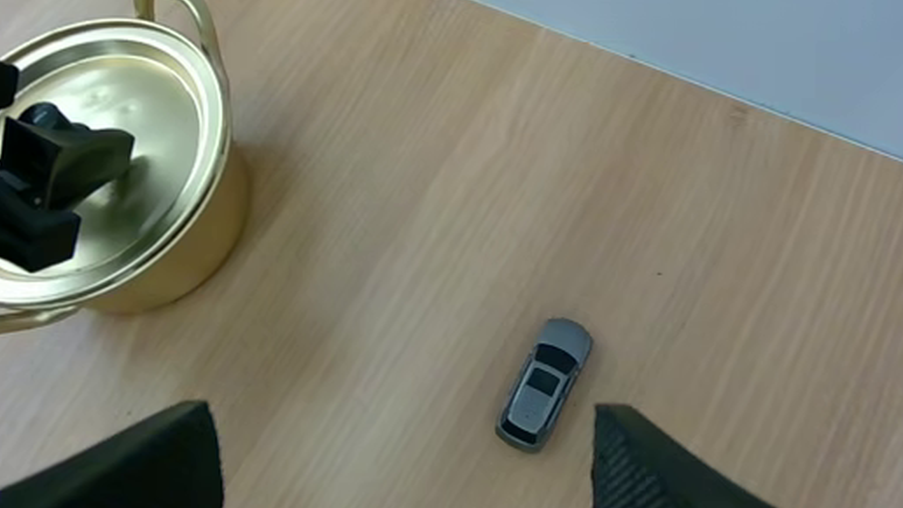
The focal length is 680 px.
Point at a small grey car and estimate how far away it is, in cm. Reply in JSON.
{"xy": [560, 351], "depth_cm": 33.1}
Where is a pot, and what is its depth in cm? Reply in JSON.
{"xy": [160, 228], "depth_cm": 32.7}
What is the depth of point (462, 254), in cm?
37.9
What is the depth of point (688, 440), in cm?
32.4
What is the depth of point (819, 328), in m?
0.336
